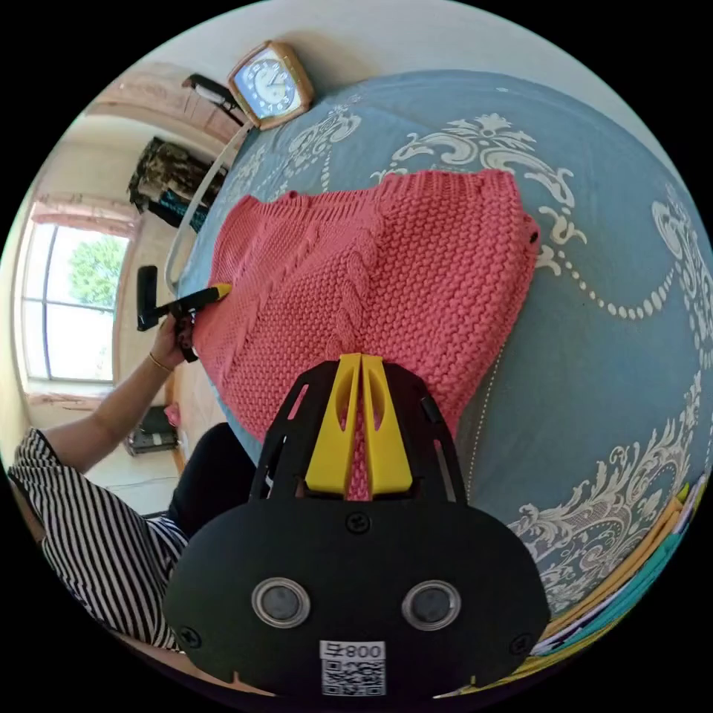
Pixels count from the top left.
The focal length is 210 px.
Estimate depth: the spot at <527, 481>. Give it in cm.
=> 13.5 centimeters
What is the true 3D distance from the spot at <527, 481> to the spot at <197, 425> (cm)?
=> 282.3 centimeters
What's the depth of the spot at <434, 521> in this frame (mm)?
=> 44 millimeters
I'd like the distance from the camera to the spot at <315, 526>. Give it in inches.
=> 1.7 inches
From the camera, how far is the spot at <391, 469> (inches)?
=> 2.5 inches
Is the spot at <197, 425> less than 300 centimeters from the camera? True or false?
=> True
